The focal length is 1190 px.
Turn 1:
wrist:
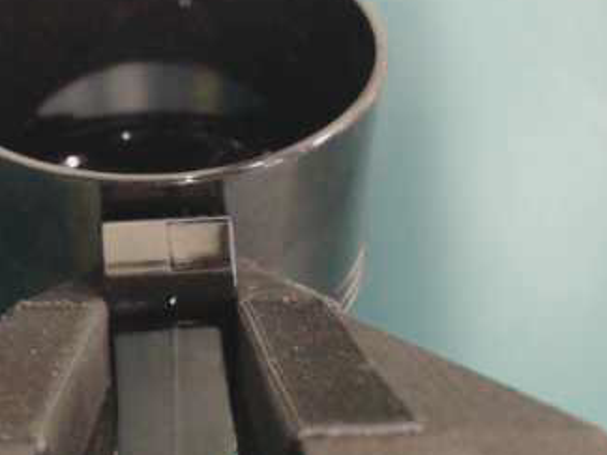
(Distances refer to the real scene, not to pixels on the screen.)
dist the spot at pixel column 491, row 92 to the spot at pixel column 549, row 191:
0.028 meters
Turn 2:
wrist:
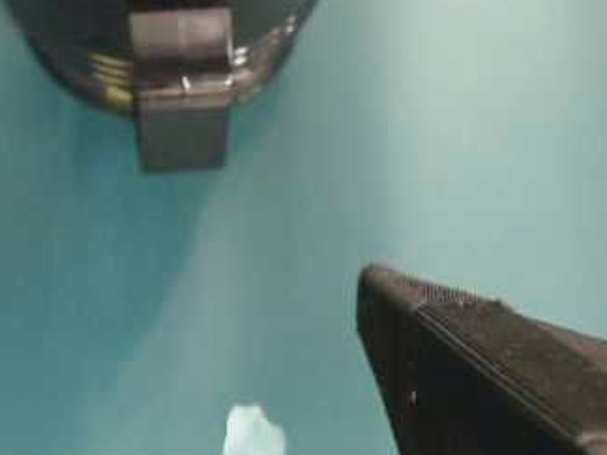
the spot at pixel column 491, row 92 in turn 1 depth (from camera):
0.271 meters
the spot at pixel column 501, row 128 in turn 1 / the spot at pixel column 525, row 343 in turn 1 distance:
0.052 meters
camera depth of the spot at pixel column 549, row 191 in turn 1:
0.258 meters
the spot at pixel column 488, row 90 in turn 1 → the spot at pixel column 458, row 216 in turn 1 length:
0.035 meters
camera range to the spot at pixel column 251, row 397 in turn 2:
0.236 meters
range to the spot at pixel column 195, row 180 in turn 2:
0.251 meters
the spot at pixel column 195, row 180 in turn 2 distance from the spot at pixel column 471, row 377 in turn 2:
0.145 meters
